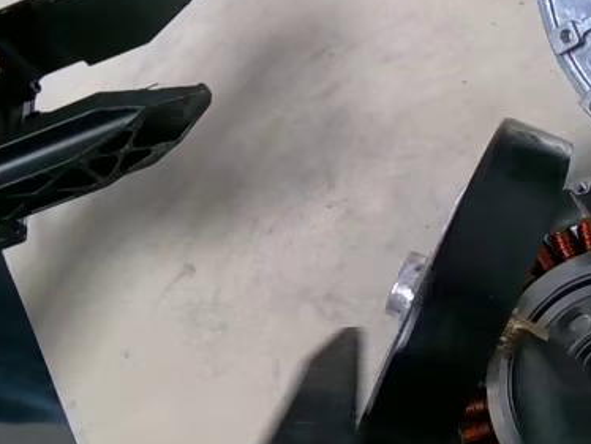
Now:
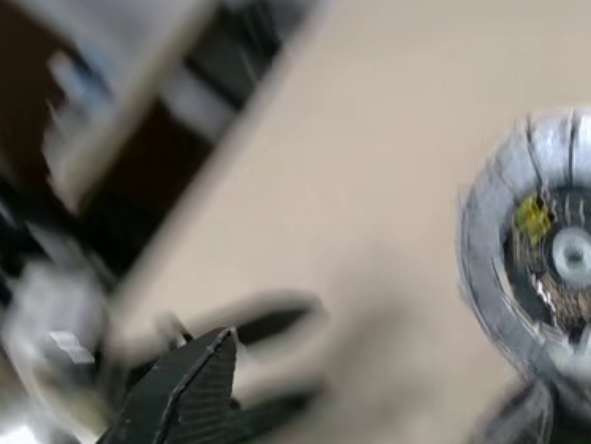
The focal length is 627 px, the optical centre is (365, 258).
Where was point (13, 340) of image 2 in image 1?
out of view
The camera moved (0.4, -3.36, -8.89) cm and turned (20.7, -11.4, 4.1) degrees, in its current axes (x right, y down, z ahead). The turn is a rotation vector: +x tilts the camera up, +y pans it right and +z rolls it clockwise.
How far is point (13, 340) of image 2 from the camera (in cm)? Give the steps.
In image 1: out of view, so can't triangulate
Estimated depth ~ 26.2 cm
